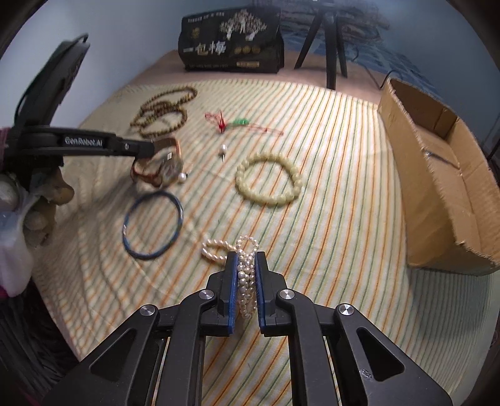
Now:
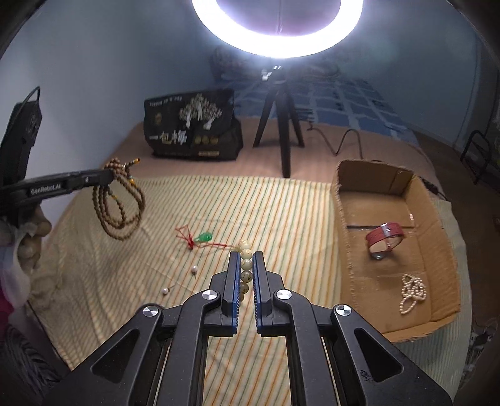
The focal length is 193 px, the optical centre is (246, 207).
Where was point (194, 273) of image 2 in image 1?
[222, 155]
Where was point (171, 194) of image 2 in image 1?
[202, 93]
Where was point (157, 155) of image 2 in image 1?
[189, 69]
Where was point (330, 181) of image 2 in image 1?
[377, 103]
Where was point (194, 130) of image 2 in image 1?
[235, 42]
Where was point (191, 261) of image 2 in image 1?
[220, 144]
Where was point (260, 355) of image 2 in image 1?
[305, 269]
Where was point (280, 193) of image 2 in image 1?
[327, 99]
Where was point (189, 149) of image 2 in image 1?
[227, 59]
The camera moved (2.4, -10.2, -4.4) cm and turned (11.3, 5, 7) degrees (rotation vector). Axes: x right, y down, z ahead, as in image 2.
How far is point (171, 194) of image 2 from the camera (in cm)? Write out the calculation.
Match in image 1: (202, 93)
Lens distortion: too large to triangulate
Depth ≈ 35.2 cm
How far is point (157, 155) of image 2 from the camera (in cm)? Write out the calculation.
Match in image 1: (189, 69)
Lens distortion: too large to triangulate
Depth ≈ 45.2 cm
